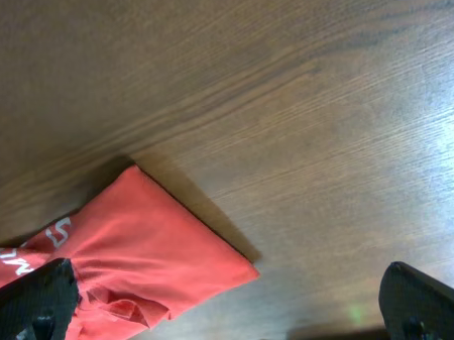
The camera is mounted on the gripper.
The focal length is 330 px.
How far in the gripper's pointing direction does the shirt at 130,238 lie beyond the fingertips, in meters? No need to be exact. 0.20
left or right of the jaws: the shirt at 130,238 left
